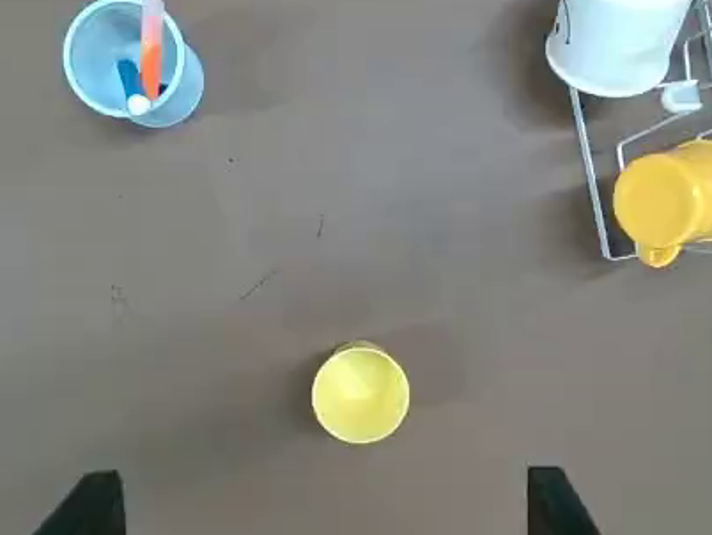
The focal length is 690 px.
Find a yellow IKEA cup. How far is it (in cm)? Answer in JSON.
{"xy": [688, 193], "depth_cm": 45.0}
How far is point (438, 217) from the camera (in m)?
0.614
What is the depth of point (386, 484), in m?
0.624
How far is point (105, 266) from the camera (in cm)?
61.2
